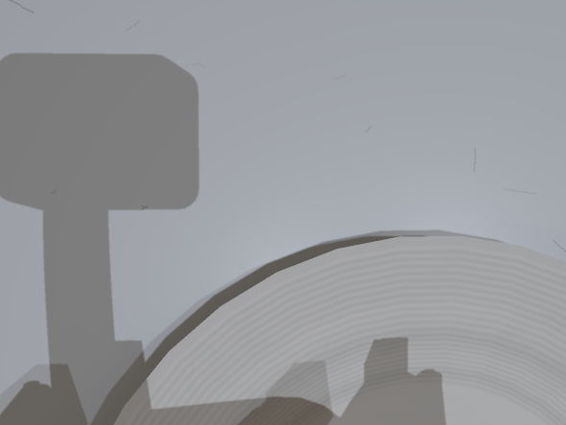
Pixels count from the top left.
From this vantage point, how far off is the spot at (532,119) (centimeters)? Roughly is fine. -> I'd say 20 centimeters.
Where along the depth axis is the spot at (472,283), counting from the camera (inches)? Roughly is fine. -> Close to 7 inches.
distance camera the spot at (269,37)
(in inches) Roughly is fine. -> It's roughly 8 inches from the lens.
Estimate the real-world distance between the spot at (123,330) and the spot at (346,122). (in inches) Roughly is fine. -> approx 4 inches
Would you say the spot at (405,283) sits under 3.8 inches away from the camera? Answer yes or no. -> no
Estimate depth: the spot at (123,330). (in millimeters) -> Close to 181 millimeters.
